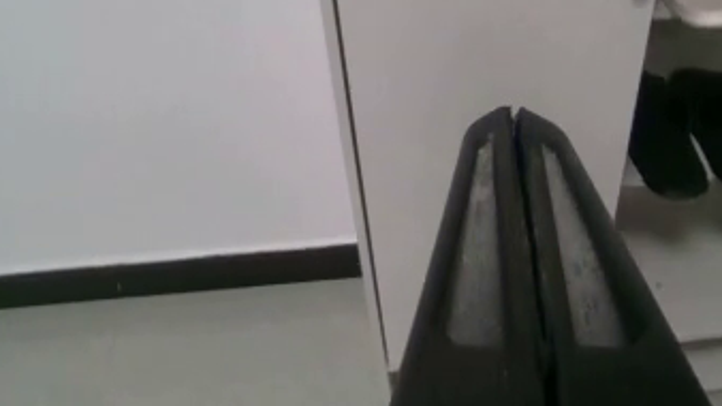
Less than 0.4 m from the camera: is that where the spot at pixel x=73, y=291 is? Nope.
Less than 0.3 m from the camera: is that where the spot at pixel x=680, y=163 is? Nope.
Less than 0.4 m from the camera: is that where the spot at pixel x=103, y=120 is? Nope.
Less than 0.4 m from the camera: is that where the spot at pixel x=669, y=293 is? Nope.
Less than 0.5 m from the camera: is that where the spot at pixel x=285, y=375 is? Nope.
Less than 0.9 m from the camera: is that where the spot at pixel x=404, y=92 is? Yep.
